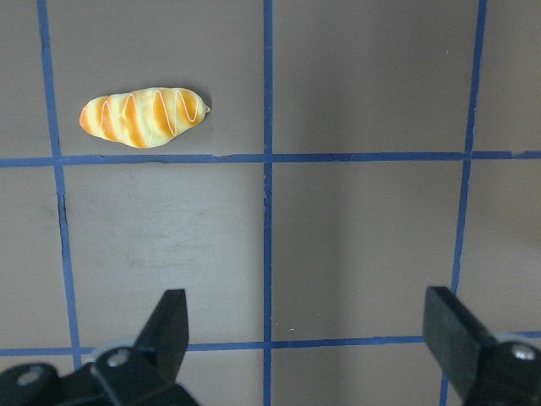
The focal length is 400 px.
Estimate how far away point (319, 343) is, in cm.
51.4
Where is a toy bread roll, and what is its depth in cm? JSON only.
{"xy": [147, 117], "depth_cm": 41.0}
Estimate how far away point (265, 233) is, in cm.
48.0
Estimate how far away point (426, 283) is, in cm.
50.4
